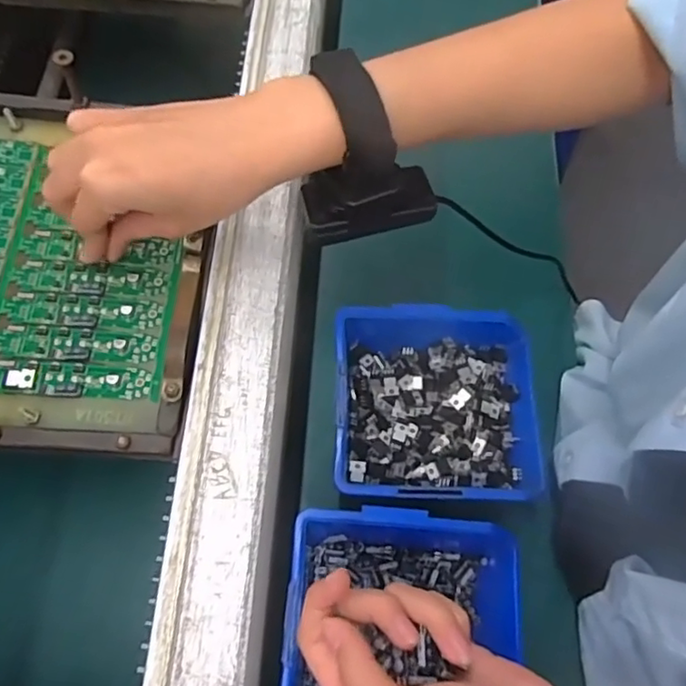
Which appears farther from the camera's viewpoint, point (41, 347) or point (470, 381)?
point (470, 381)

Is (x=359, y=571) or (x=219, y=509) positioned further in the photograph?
(x=359, y=571)

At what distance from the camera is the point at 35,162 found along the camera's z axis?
37.5 cm

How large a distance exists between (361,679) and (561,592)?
20.7 cm

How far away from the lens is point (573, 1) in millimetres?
314

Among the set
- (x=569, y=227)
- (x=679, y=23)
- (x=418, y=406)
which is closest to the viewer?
(x=679, y=23)

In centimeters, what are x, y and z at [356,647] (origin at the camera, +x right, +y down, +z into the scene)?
(0.5, 12.7, 25.5)

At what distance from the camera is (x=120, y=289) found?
346 mm

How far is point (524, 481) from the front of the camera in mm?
390

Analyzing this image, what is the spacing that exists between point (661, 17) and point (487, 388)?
230 mm

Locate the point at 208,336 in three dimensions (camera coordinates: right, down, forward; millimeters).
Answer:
(-74, -3, 335)

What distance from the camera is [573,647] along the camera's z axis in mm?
383

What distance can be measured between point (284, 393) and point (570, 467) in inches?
7.43

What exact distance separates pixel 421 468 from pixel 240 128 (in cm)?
24.1

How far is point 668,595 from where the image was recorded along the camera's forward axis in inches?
9.82

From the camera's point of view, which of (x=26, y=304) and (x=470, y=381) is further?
(x=470, y=381)

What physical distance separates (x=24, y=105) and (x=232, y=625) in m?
0.331

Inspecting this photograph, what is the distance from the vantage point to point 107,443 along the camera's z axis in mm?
303

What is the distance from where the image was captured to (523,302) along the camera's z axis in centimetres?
53.3

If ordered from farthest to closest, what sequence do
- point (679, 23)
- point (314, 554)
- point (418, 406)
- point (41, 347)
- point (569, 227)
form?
point (569, 227) → point (418, 406) → point (314, 554) → point (41, 347) → point (679, 23)

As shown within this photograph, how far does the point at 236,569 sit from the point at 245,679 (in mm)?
46

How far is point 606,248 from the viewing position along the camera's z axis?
572 mm

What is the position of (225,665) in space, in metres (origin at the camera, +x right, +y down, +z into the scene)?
(-0.052, 0.142, 0.268)
